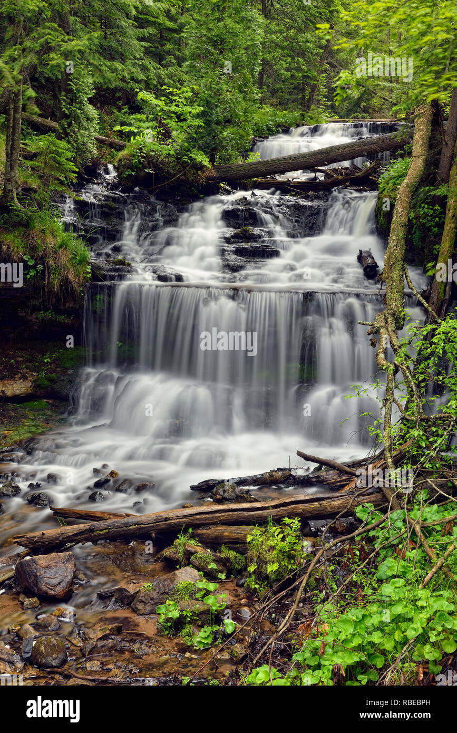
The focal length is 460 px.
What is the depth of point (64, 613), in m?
4.070
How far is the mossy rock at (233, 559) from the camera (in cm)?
454.7
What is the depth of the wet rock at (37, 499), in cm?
621.1
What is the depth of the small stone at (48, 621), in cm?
389.5
